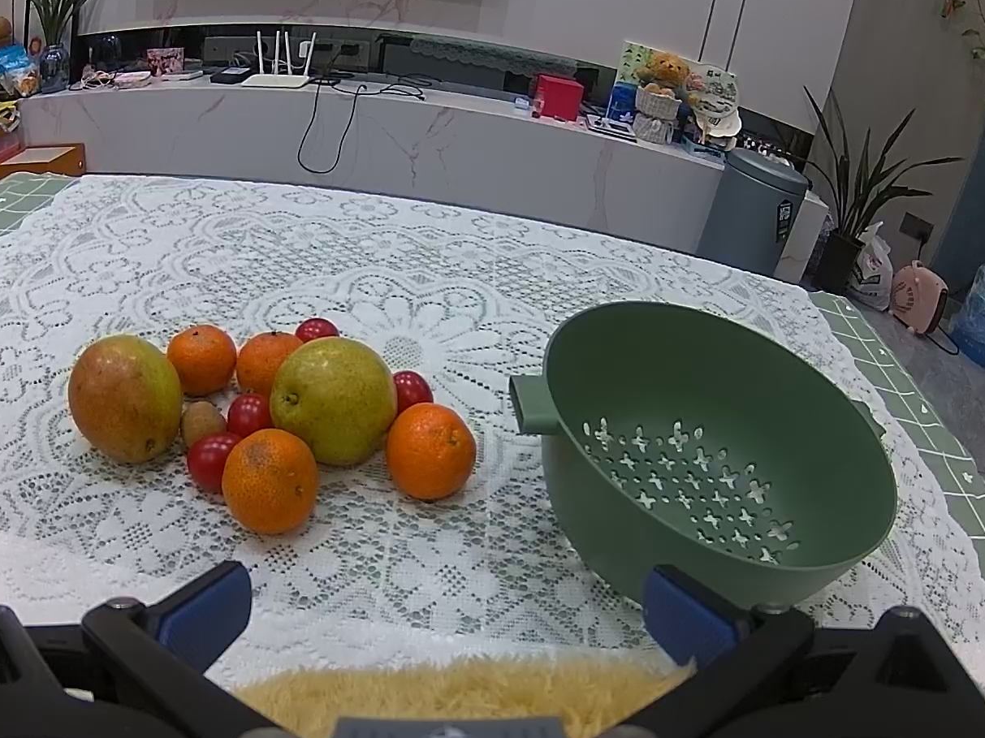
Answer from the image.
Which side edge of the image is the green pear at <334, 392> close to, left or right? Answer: left
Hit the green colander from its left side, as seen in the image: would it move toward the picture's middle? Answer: no
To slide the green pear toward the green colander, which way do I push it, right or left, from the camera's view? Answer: right
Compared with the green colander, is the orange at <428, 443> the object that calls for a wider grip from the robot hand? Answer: no
